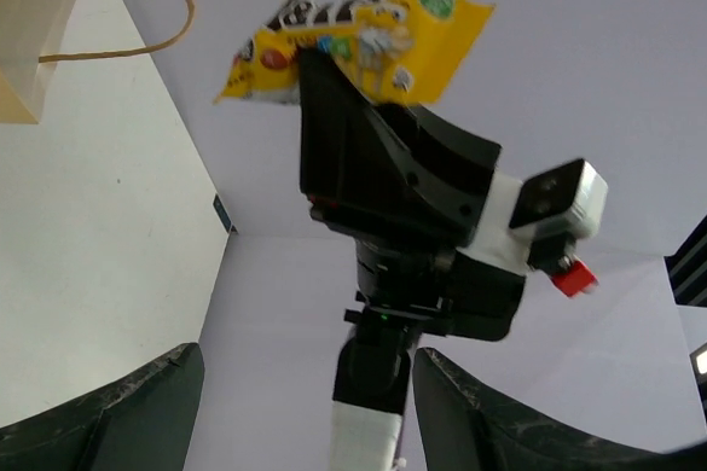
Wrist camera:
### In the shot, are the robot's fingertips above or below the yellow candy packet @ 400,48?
Below

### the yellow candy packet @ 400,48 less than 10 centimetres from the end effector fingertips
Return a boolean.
False

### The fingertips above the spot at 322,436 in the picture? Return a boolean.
True

